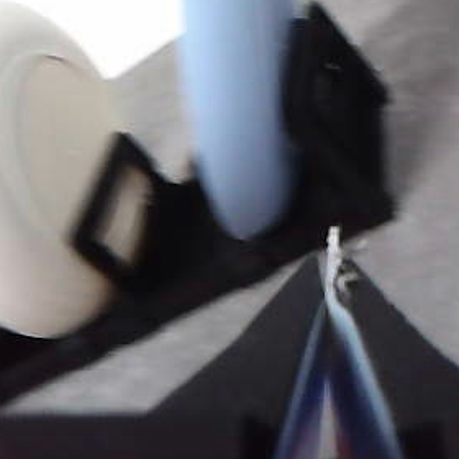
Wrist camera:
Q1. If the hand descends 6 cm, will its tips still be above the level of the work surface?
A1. yes

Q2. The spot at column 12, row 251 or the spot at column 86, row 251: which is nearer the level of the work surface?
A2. It's the spot at column 86, row 251.

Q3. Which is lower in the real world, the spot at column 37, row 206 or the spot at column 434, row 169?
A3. It's the spot at column 434, row 169.

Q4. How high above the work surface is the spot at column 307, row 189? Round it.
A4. It's 3 cm up.

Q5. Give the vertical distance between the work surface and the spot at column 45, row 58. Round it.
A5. It's 14 cm up.

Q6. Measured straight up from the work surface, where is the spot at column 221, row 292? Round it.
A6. Its height is 0 cm.

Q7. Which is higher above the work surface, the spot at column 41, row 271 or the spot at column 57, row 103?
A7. The spot at column 57, row 103 is higher.

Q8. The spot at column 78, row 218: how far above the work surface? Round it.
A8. It's 7 cm up.

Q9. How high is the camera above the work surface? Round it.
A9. It's 22 cm up.

